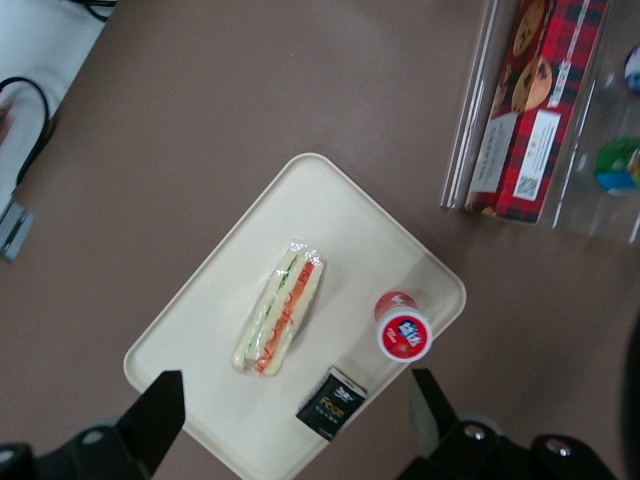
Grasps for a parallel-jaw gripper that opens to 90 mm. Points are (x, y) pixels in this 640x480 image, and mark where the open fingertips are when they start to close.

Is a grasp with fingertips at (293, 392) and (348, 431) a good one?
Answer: Yes

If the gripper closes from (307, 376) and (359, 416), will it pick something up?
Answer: Yes

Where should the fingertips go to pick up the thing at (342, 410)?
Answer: [[306, 383], [357, 413]]

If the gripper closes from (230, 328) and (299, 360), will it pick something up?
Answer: Yes

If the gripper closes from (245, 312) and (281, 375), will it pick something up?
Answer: Yes

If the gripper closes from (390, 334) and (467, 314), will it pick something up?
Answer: No

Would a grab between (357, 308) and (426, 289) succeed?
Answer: No

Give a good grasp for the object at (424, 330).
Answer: [[367, 335], [434, 314]]

